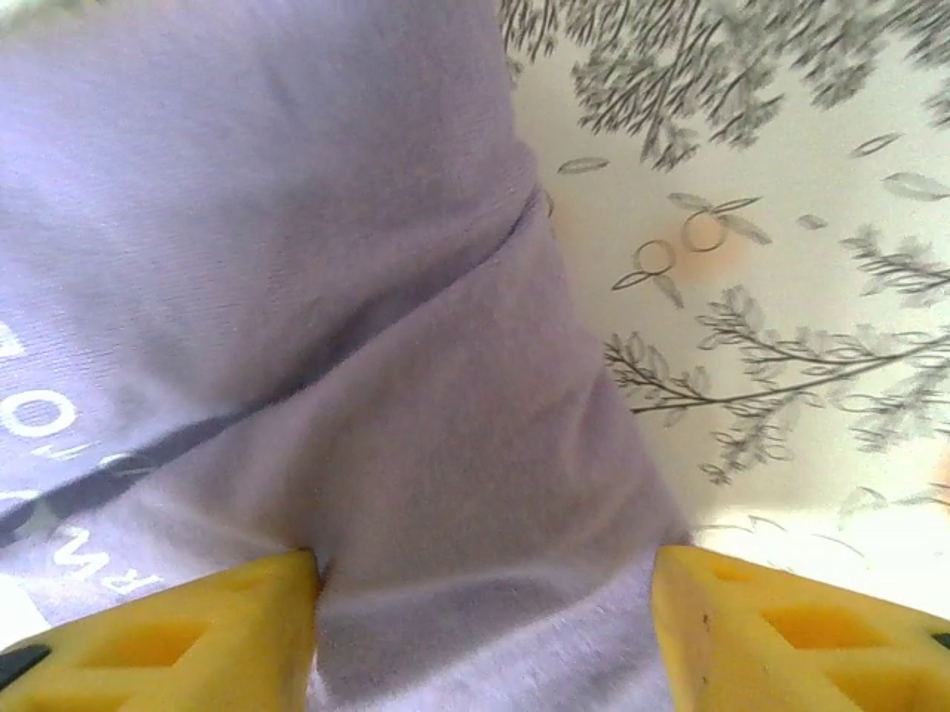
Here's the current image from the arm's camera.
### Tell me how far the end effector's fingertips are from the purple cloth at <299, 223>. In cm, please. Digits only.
6.5

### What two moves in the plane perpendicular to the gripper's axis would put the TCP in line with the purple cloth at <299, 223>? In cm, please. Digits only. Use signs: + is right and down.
-3.0, -5.1

